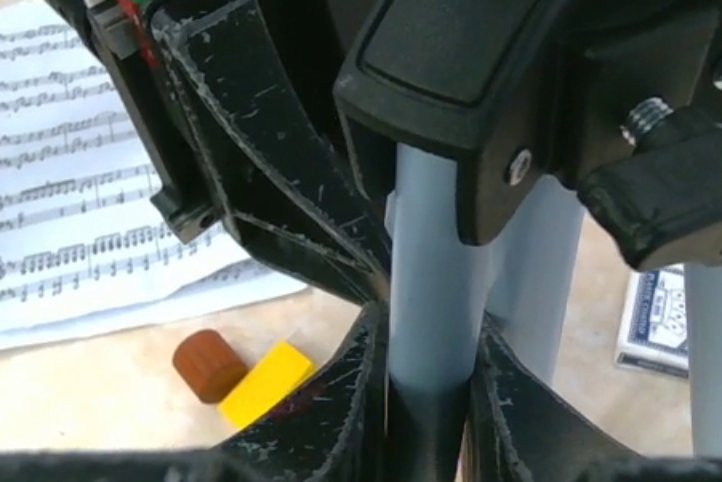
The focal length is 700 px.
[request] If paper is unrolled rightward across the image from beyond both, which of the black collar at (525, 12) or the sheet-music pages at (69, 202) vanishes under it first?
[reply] The sheet-music pages
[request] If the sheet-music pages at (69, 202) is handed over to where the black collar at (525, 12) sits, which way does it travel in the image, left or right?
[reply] Right
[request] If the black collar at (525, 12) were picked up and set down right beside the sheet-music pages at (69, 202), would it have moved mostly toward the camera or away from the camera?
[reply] Away from the camera
